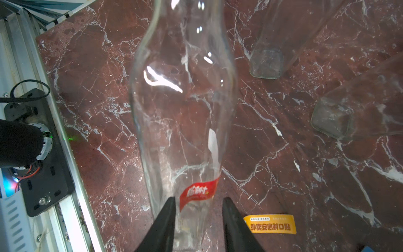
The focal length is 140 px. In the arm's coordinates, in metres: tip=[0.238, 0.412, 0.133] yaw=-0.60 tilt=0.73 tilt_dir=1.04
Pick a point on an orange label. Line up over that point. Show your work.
Orange label: pixel (270, 223)
Where the gripper would land: (202, 183)
Error right in the picture ≈ 0.091 m
Error up in the picture ≈ -0.047 m
Picture right, in the arm's axes = (cos(yaw), sin(yaw)) = (cos(-0.60), sin(-0.60)) = (0.825, -0.565)
Picture up, in the arm's axes = (-sin(yaw), cos(yaw)) = (0.565, 0.825)
Move = error right × picture right + error up × picture up = 0.091 × (0.825, -0.565) + (-0.047) × (0.565, 0.825) = (0.049, -0.090) m
Target = tip + move = (0.238, 0.412) + (0.049, -0.090) = (0.287, 0.322) m
Distance to move = √(0.049² + (-0.090)²) = 0.102 m
Lined up to begin with (within 0.02 m)? 0.102 ≥ 0.02, so no
